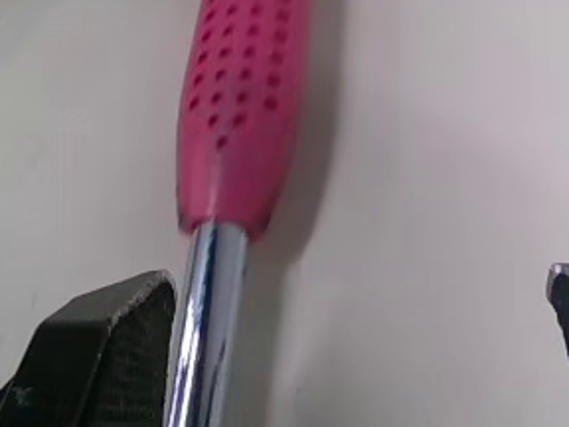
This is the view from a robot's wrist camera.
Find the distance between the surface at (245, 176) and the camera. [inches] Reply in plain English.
The camera sees the surface at (245, 176) at a depth of 5.2 inches.

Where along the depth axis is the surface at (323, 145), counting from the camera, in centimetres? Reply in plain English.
The surface at (323, 145) is at a depth of 14.4 centimetres.

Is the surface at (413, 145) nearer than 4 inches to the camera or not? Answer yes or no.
no

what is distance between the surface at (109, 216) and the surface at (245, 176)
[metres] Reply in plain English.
The distance of the surface at (109, 216) from the surface at (245, 176) is about 0.027 metres.

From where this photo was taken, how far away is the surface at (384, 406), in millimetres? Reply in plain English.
From the viewpoint of this photo, the surface at (384, 406) is 124 millimetres away.

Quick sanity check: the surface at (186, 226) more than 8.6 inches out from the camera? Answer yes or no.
no

